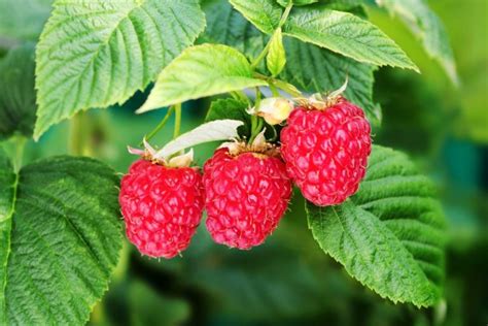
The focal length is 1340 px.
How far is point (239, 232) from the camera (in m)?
0.29
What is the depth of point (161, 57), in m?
0.28
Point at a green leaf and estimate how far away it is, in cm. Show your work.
Location: (387, 231)
Edges: (373, 151), (418, 305)
Apparent size = √((418 - 373)² + (305 - 151)²) = 160 px
Actual size ≈ 3.7 cm
Depth = focal length · actual size / apparent size = 1340 · 3.7 / 160 = 31.0 cm
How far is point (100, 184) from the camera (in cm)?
31.3
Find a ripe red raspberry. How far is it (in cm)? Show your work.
Location: (326, 151)
Edges: (322, 205), (339, 98)
Apparent size = √((339 - 322)² + (205 - 98)²) = 108 px
Actual size ≈ 2.3 cm
Depth = focal length · actual size / apparent size = 1340 · 2.3 / 108 = 28.5 cm
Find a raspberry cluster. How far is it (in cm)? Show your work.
Location: (247, 182)
Edges: (126, 227), (369, 136)
Apparent size = √((369 - 126)² + (227 - 136)²) = 259 px
Actual size ≈ 5.6 cm
Depth = focal length · actual size / apparent size = 1340 · 5.6 / 259 = 29.0 cm
